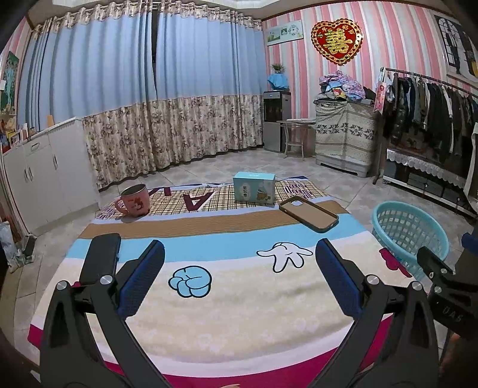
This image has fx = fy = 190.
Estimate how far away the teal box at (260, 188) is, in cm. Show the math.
Physical span ≈ 11.2 cm
Opposite edges: (233, 187), (275, 189)
Apparent span = √((275 - 233)² + (189 - 187)²) = 42 px
Depth = focal length × physical span / apparent span = 190 × 11.2 / 42 = 50.7 cm
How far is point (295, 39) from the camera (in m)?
2.187
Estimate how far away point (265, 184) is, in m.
0.474
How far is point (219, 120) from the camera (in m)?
2.720
